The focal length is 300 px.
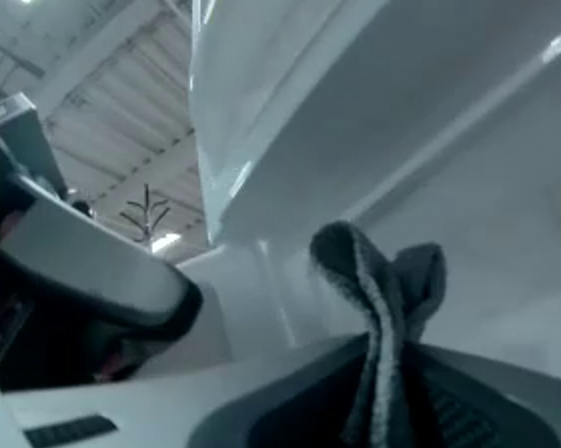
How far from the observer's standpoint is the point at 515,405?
0.174 ft

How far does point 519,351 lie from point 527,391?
221mm

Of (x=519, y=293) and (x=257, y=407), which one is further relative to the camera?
(x=519, y=293)

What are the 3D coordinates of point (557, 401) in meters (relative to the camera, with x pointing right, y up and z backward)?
(0.062, -0.048, -0.049)

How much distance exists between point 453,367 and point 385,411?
2.9 centimetres

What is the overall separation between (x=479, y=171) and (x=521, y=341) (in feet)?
0.539

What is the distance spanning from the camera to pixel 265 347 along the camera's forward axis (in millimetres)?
197

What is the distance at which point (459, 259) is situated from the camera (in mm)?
255

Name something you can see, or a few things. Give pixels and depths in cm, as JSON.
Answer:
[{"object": "grey cloth", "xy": [389, 333], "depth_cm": 9.6}]

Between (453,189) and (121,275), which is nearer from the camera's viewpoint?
(121,275)

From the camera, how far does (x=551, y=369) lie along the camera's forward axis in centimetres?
18.1

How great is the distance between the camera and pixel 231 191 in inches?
7.10

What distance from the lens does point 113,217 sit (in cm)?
385.4

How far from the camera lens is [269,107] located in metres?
0.142

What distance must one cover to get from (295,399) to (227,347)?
0.467 ft

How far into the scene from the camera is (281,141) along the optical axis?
140 mm

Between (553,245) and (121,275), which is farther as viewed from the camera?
(553,245)

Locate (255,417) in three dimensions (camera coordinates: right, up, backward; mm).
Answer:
(-8, -45, -69)
